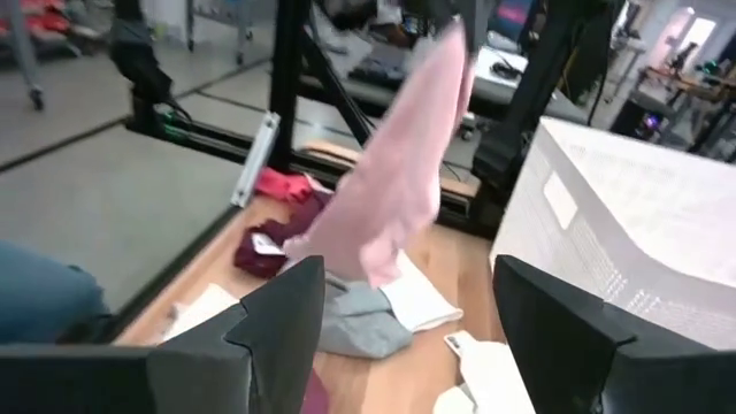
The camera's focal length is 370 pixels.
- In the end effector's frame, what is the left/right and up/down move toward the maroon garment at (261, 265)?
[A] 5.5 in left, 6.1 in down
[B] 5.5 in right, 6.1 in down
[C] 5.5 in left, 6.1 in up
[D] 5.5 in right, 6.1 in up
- [A] 5.5 in left, 6.1 in down
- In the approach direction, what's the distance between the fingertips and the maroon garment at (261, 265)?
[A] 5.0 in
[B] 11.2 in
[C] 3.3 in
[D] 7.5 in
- [B] 11.2 in
